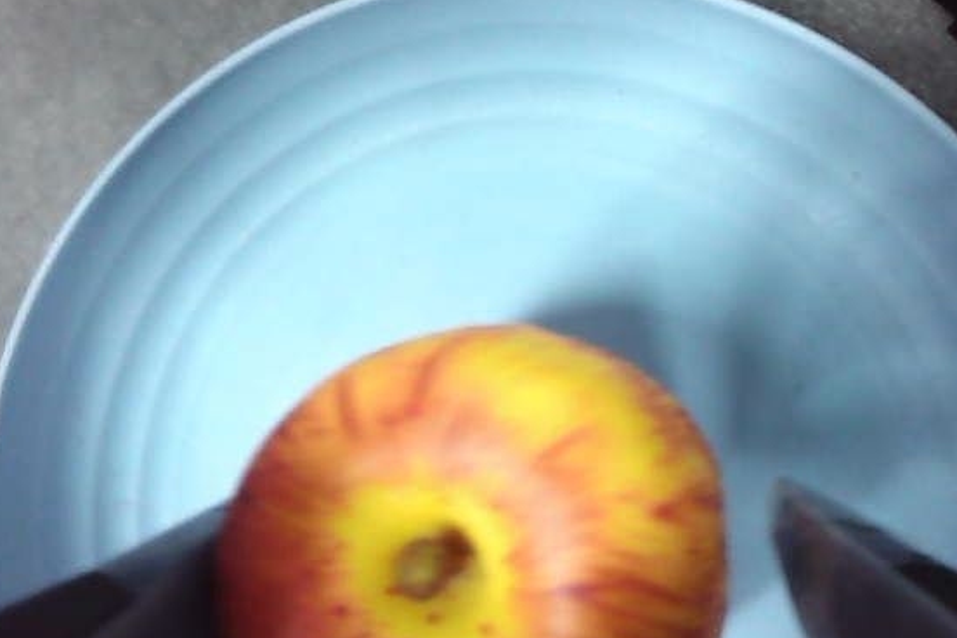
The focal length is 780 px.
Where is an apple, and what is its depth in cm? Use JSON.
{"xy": [474, 533], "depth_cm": 8.8}
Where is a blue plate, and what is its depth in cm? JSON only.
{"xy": [631, 162], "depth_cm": 15.1}
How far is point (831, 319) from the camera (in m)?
0.15
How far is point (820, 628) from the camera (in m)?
0.12
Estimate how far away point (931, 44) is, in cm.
14.5
